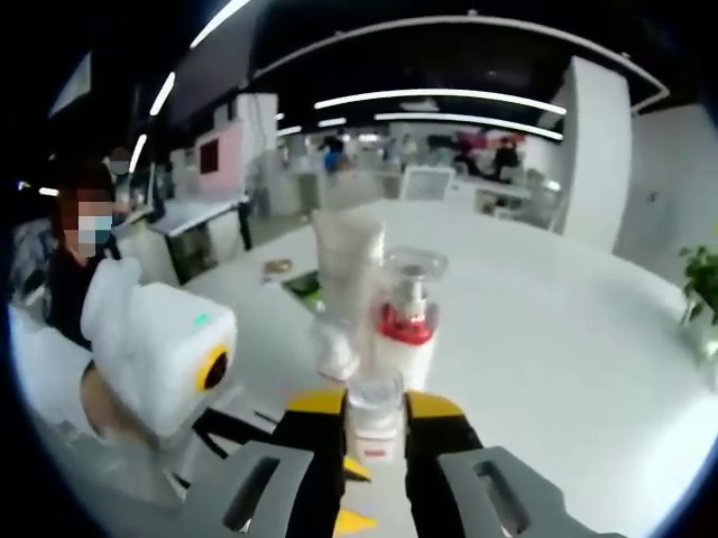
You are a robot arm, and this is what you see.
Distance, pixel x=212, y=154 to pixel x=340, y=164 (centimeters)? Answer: about 245.2 centimeters
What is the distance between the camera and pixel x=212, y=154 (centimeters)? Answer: about 56.9 centimeters
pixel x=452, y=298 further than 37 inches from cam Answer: no
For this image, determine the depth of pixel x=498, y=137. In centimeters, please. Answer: about 311.5 centimeters
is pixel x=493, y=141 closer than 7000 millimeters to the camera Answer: yes
